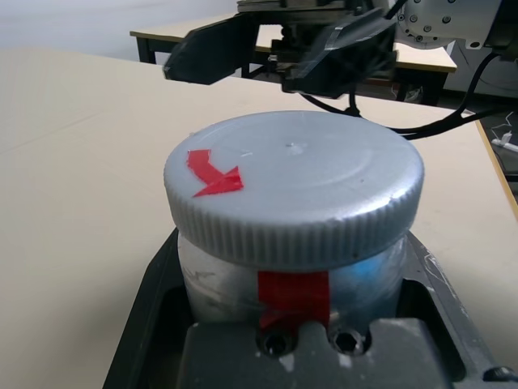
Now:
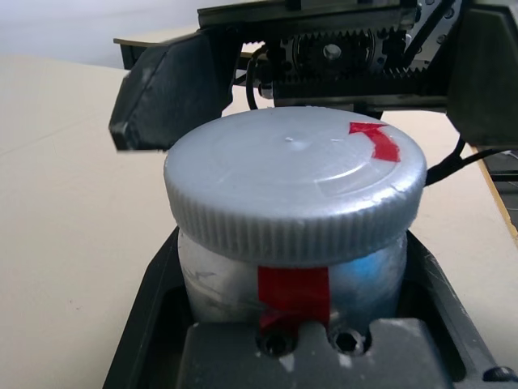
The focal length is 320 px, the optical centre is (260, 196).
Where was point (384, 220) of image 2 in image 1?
on the gripper
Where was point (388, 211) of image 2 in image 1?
on the gripper
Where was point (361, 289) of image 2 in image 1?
on the gripper
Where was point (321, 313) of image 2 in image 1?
on the gripper
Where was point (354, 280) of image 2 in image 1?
on the gripper
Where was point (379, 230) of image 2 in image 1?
on the gripper
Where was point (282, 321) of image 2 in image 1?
on the gripper
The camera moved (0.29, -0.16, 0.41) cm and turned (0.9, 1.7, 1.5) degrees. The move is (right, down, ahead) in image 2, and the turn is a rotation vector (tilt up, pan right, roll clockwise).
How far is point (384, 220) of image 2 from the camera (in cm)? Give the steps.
Match in image 1: it moves with the camera, so can't triangulate
Depth ~ 6.1 cm
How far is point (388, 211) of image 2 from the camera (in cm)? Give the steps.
Match in image 1: it moves with the camera, so can't triangulate
Depth ~ 6.1 cm
